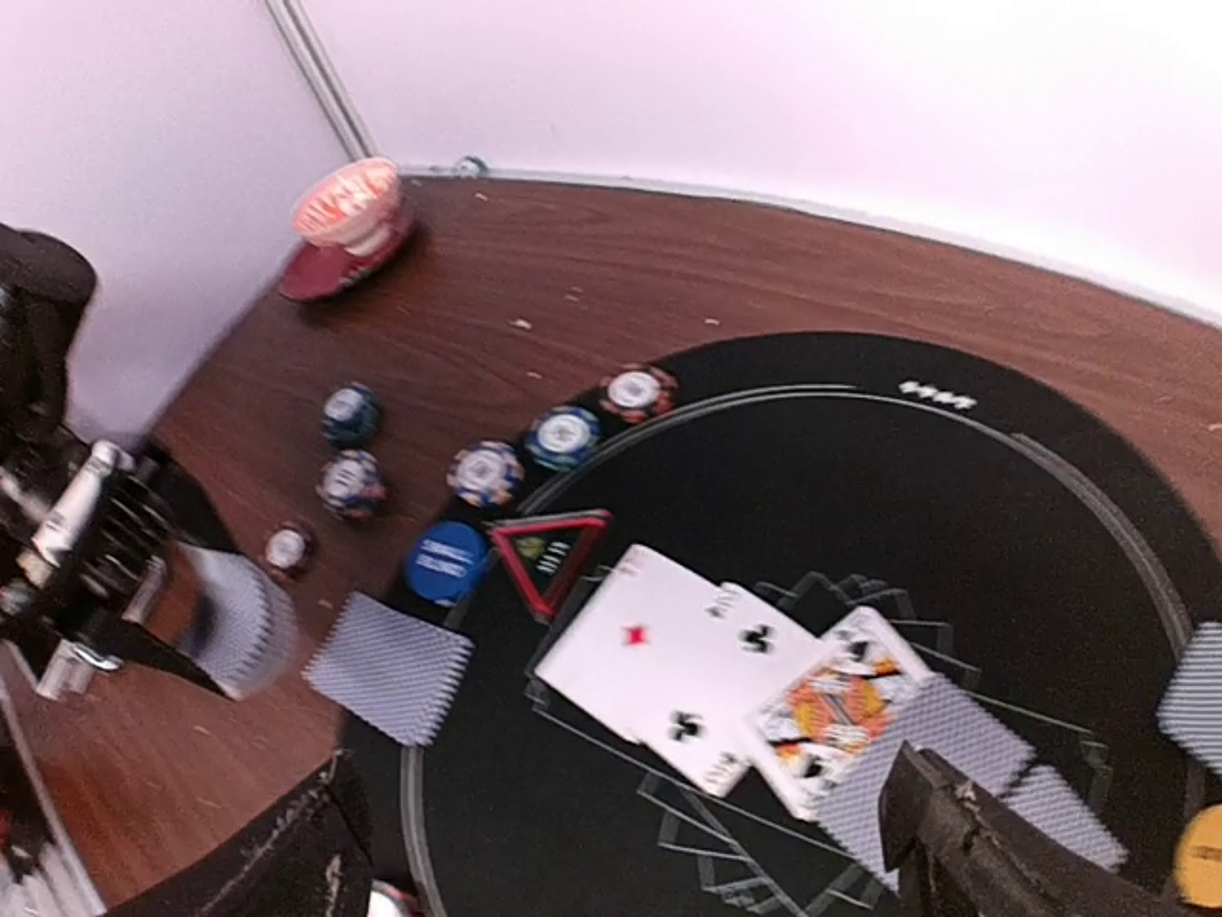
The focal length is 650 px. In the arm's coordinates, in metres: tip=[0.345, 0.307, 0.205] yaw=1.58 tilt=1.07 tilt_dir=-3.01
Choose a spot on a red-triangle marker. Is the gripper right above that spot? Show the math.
Red-triangle marker: at (545, 553)
Where the gripper would land: (731, 841)
Error right in the picture: about -0.089 m
Error up in the picture: about 0.153 m
Picture right, in the arm's axes = (cos(yaw), sin(yaw)) = (cos(1.58), sin(1.58)) = (-0.009, 1.000)
Picture up, in the arm's axes = (-sin(yaw), cos(yaw)) = (-1.000, -0.009)
Move = error right * picture right + error up * picture up = -0.089 * (-0.009, 1.000) + 0.153 * (-1.000, -0.009) = (-0.152, -0.090) m
Target = tip + move = (0.345, 0.307) + (-0.152, -0.090) = (0.193, 0.217) m
Length of the move = sqrt((-0.152)^2 + (-0.090)^2) = 0.177 m
Lined up (within 0.02 m)? 0.177 >= 0.02, so no
